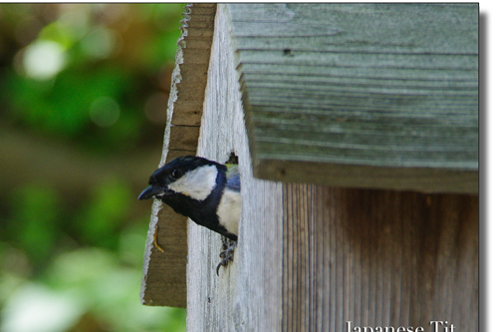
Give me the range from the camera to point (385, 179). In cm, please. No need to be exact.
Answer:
25 cm
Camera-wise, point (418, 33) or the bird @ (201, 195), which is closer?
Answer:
point (418, 33)
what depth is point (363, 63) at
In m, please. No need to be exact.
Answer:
0.27 m
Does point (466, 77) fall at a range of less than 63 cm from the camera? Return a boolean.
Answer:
true
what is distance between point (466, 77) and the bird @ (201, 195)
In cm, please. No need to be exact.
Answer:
13 cm
